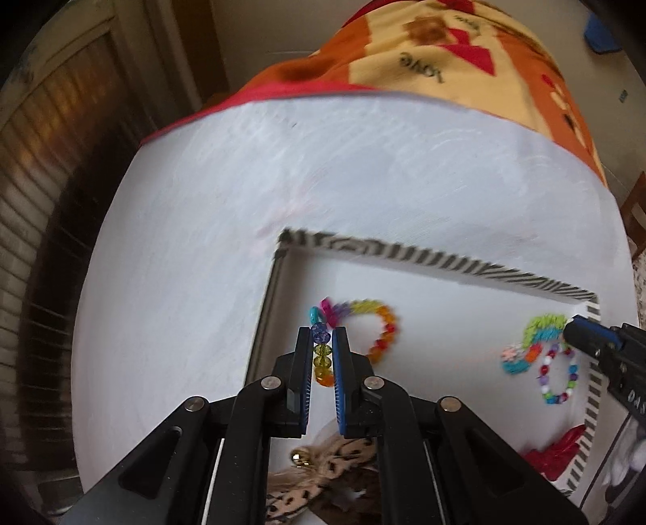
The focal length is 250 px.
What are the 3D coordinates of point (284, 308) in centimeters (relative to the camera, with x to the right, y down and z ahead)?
(-2.7, 2.6, 16.8)

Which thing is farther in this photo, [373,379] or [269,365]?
[269,365]

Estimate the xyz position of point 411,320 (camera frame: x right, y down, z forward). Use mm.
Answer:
(63, 36, 168)

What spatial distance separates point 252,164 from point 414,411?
0.199m

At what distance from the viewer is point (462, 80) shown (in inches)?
7.09

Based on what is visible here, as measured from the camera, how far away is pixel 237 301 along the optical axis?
0.567ft

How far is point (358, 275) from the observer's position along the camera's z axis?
7.04 inches

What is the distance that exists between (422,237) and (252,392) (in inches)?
6.19

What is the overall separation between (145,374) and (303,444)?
132 mm

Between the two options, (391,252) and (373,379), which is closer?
(373,379)

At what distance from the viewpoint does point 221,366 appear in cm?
15.5

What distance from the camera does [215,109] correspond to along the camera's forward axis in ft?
0.624

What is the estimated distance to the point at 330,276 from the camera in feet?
0.584

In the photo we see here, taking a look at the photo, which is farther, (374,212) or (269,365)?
(374,212)

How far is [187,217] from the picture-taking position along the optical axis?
188mm

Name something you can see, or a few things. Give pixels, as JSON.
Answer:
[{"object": "orange blanket", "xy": [444, 49]}, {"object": "red bow", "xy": [561, 448]}, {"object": "round multicoloured bead bracelet", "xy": [559, 380]}, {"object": "crystal bead bracelet", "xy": [380, 327]}]

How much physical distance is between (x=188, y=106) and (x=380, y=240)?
0.521 m

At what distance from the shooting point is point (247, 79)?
0.440m
